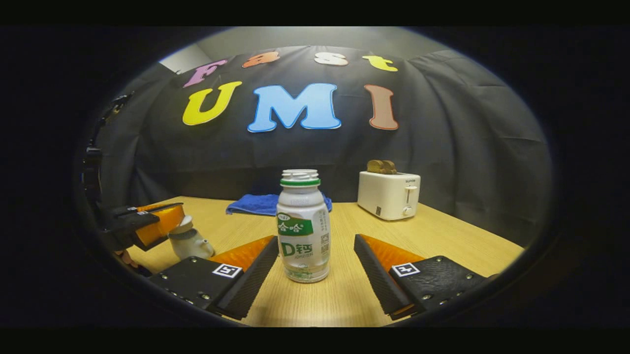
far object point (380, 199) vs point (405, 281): point (380, 199)
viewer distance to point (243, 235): 34 centimeters
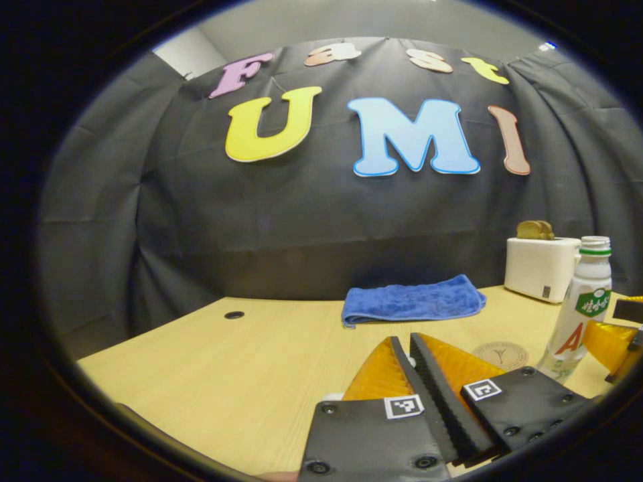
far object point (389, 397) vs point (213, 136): point (213, 136)
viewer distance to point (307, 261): 61 centimeters
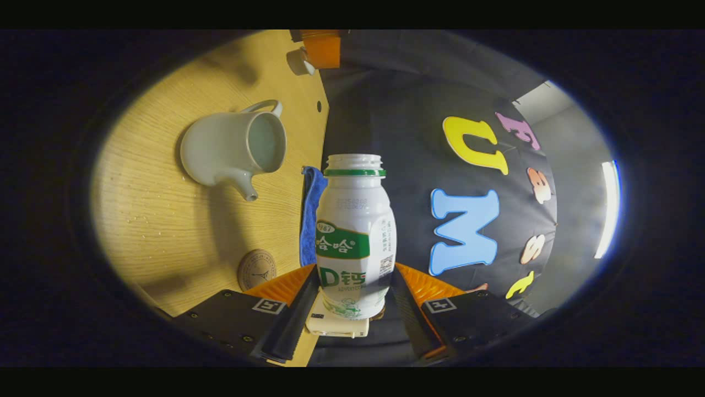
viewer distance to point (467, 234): 50 centimeters
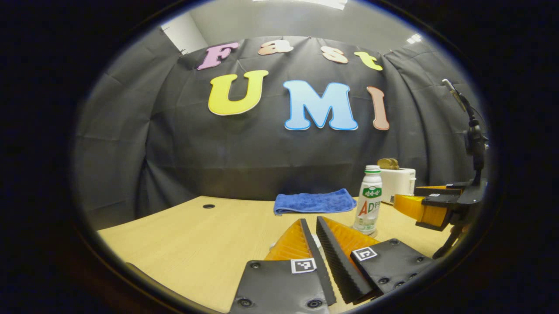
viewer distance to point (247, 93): 67 centimeters
